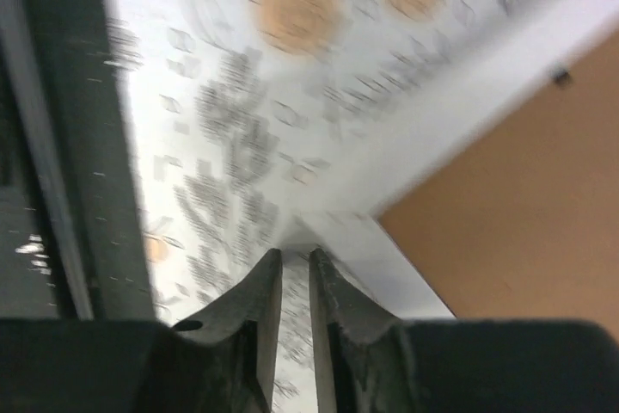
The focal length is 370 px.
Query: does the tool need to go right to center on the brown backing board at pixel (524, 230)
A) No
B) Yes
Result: B
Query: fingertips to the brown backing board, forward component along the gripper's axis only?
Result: 8mm
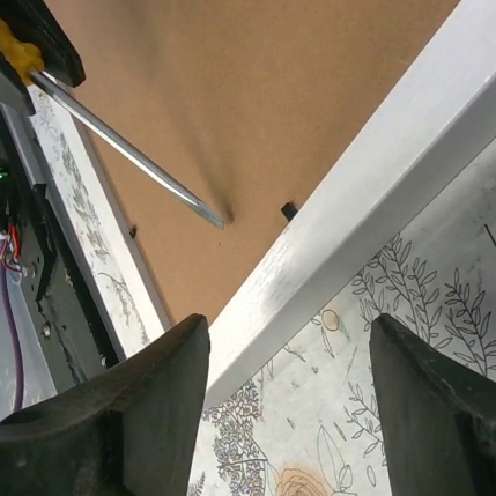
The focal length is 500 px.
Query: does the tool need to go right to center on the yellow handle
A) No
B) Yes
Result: A
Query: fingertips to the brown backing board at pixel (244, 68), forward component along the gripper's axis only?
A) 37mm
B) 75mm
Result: B
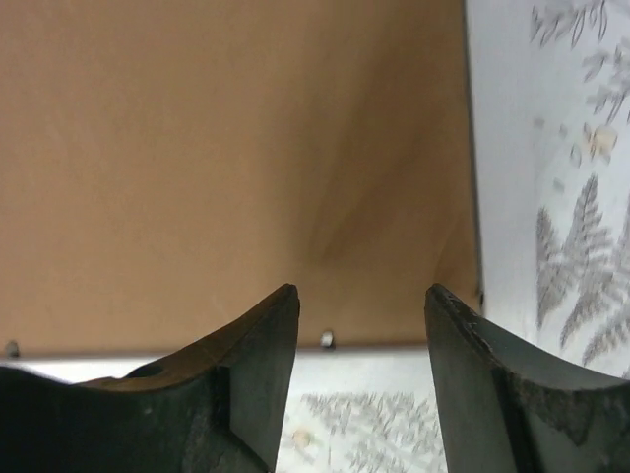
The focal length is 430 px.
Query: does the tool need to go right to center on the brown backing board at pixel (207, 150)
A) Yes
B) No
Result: B
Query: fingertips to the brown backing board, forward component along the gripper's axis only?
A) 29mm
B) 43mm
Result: B
